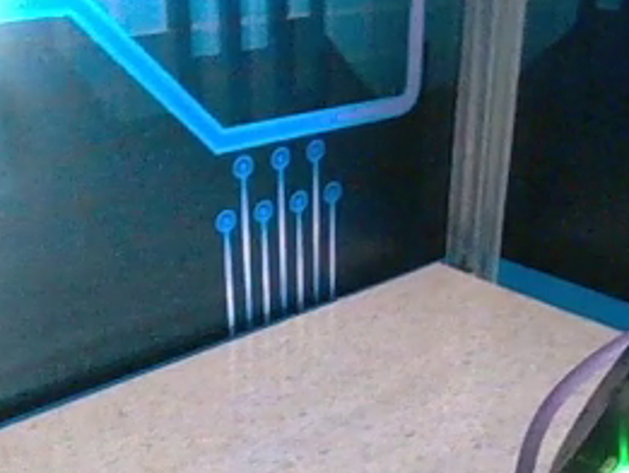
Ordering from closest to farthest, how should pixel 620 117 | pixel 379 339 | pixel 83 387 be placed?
1. pixel 83 387
2. pixel 379 339
3. pixel 620 117

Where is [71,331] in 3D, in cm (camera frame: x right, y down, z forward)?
(-17.0, 6.7, 66.0)

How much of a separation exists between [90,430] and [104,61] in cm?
23.8

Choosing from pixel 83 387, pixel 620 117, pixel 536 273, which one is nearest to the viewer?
pixel 83 387

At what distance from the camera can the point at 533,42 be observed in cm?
83.0

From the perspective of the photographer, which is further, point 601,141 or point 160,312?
point 601,141

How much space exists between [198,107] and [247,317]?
0.179 m

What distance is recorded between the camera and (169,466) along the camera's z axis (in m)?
0.566

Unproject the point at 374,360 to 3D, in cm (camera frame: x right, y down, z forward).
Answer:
(4.5, 9.3, 69.5)

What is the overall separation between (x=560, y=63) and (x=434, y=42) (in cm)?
10.9

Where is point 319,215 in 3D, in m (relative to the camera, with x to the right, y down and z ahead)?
(0.005, -0.016, 0.792)

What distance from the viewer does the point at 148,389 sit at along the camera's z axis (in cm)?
65.5

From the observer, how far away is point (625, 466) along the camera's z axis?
0.261 m

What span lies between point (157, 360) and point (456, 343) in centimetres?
23.0

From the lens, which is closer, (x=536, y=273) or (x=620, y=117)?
(x=620, y=117)

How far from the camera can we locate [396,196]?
849 millimetres

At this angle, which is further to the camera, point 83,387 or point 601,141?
point 601,141

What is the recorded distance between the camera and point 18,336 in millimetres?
634

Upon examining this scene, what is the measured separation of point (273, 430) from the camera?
1.982 ft

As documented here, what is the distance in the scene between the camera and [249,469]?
22.15 inches

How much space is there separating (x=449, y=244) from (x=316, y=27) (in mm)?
274

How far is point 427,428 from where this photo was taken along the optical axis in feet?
1.991

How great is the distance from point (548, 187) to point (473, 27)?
15.6 cm
